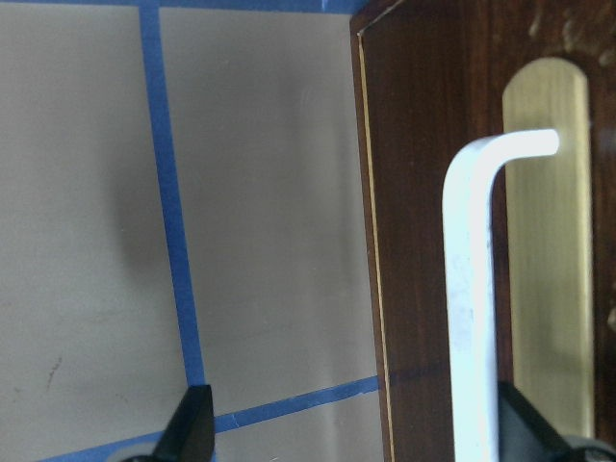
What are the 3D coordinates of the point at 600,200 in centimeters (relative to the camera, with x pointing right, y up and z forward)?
(8.4, 0.9, 13.0)

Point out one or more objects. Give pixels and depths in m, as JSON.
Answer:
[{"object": "handle", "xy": [467, 289], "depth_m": 0.135}, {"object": "brass plate", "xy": [548, 240], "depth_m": 0.146}]

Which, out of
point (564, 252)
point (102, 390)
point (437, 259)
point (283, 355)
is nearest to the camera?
point (564, 252)

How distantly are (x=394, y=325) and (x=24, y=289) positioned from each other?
20.1 cm

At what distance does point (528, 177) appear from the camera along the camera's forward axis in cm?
15.0

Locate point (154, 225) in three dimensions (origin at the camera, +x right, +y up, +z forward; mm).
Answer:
(-86, 4, 245)

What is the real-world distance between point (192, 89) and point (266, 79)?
43 mm

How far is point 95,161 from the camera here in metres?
0.233

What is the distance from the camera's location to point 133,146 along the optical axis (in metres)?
0.239

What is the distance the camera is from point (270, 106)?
0.861 feet

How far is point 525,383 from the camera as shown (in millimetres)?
160

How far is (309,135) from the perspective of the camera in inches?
10.67

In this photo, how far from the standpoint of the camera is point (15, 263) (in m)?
0.224

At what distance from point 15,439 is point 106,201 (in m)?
0.131

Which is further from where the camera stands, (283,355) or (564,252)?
(283,355)

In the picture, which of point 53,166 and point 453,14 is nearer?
point 453,14

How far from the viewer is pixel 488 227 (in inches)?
5.27

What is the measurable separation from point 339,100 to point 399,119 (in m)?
0.057
